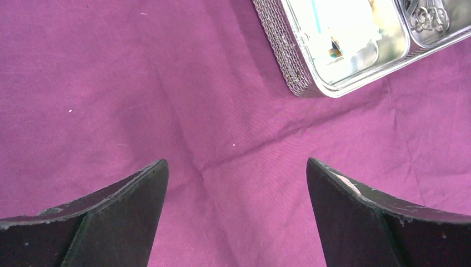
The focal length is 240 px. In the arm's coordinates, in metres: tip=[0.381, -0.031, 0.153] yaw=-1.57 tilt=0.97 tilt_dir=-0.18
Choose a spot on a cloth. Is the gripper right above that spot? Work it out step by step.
Cloth: pixel (143, 82)
Where the gripper would land: (207, 158)
Gap right in the image: about -0.073 m
Gap up in the image: about 0.085 m
Image right, in the arm's axes = (cos(yaw), sin(yaw)) = (cos(-1.57), sin(-1.57)) = (0.001, -1.000)
Image up, in the arm's axes = (-sin(yaw), cos(yaw)) = (1.000, 0.001)
Move = gap right * image right + gap up * image up = -0.073 * (0.001, -1.000) + 0.085 * (1.000, 0.001) = (0.085, 0.073) m
Goal = tip + move = (0.381, -0.031) + (0.085, 0.073) = (0.466, 0.042) m
Distance to move = sqrt(0.085^2 + 0.073^2) = 0.112 m
Lined up (within 0.02 m)? 0.112 >= 0.02, so no
